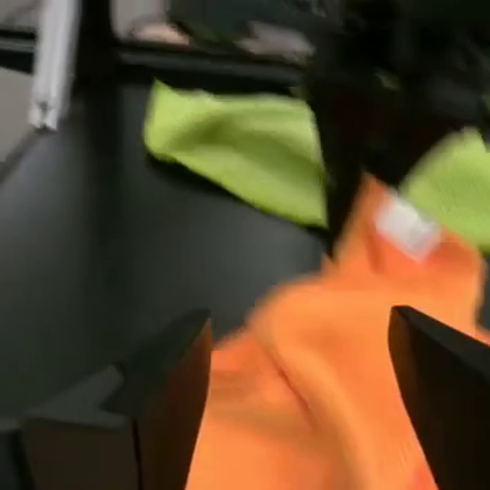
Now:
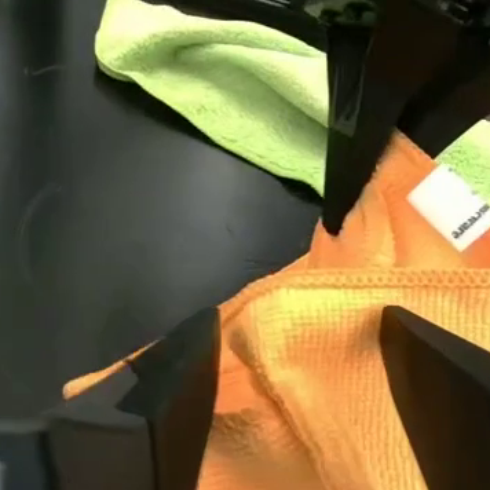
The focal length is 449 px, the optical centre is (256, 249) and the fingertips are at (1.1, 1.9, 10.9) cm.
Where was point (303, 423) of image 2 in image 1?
[313, 399]
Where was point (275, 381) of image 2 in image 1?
[289, 368]
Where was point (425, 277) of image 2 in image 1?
[397, 282]
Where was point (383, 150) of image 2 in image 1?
[356, 189]
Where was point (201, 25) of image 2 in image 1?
[227, 108]
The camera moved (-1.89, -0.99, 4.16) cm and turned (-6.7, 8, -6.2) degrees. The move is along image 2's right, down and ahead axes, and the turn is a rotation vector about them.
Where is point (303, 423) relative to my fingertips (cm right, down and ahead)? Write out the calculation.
Same point in image 1: (313, 399)
Lens distortion: small
With the camera's turn undone = (313, 399) rotated by (6.7, -8, 6.2) degrees = (236, 344)
Shift in y = 344 − 423 = -79 px
Pixels from centre = 344 − 249 = 95 px
Depth = (focal length × move down − pixels from centre × move ahead) / shift = (449 × (-0.99) − 95 × 4.16) / (-79) = (-444.51 − 395.2) / (-79) = -839.71 / (-79) = 10.6 cm
Right of the camera = (x − centre x) × depth / focal length = (303 − 256) × 10.6 / 449 = 1.1 cm
Down from the camera = (y − centre y) × depth / focal length = (423 − 249) × 10.6 / 449 = 4.1 cm
Offset = (right, down, depth) − fingertips = (1.1, 4.1, 10.6) − (1.1, 1.9, 10.9) = (0.0, 2.2, -0.3) cm
Would closing now pinch that exact spot? no
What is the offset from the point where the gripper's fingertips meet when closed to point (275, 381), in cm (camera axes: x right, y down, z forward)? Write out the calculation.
Same point in image 1: (289, 368)
Lens distortion: small
With the camera's turn undone = (289, 368) rotated by (6.7, -8, 6.2) degrees = (216, 313)
Shift in y = 313 − 381 = -68 px
Pixels from centre = 313 − 249 = 64 px
Depth = (focal length × move down − pixels from centre × move ahead) / shift = (449 × (-0.99) − 64 × 4.16) / (-68) = (-444.51 − 266.24) / (-68) = -710.75 / (-68) = 10.5 cm
Right of the camera = (x − centre x) × depth / focal length = (275 − 256) × 10.5 / 449 = 0.4 cm
Down from the camera = (y − centre y) × depth / focal length = (381 − 249) × 10.5 / 449 = 3.1 cm
Offset = (right, down, depth) − fingertips = (0.4, 3.1, 10.5) − (1.1, 1.9, 10.9) = (-0.7, 1.2, -0.4) cm
Would closing now pinch that exact spot? maybe
